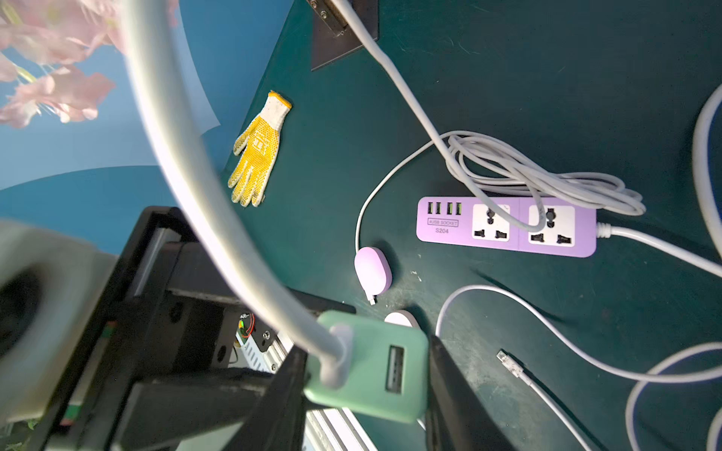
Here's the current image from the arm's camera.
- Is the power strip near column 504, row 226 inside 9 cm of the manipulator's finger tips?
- No.
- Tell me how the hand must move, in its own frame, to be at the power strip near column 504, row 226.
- Right: 14.0 cm, down: 3.6 cm and forward: 15.6 cm.
